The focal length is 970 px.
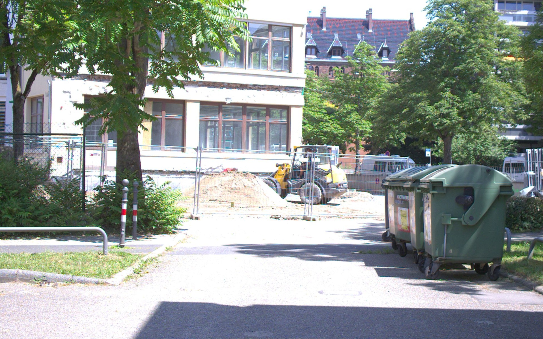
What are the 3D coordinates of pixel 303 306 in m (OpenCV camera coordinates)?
(0.34, 1.40, 9.75)

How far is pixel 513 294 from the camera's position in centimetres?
1120

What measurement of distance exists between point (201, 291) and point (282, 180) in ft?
99.4

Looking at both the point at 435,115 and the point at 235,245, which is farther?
the point at 435,115

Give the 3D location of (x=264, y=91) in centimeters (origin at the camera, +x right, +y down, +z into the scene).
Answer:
(-26, -377, 4927)

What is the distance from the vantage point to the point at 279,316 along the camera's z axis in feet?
29.9

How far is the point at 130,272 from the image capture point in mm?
12012

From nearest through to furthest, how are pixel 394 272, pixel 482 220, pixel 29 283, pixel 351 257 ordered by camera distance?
1. pixel 29 283
2. pixel 482 220
3. pixel 394 272
4. pixel 351 257

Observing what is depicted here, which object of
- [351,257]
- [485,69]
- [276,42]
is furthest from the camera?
[485,69]

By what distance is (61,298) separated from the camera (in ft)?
32.7

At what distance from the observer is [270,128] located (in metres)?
49.4

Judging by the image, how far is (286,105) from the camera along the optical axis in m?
50.0

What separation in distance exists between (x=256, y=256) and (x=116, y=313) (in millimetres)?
6506

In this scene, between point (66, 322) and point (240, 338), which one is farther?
point (66, 322)

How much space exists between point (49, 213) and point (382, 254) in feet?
19.9

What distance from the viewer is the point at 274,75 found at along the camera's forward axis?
1944 inches

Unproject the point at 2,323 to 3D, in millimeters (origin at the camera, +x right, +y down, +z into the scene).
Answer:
(-2293, 1340, 8299)

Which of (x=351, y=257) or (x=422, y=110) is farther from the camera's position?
(x=422, y=110)

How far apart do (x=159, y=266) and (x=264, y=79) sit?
36431 mm

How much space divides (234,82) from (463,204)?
121 feet

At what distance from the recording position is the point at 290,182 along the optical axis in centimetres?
4120

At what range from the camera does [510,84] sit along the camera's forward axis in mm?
55448

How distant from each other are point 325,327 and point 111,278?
338 centimetres
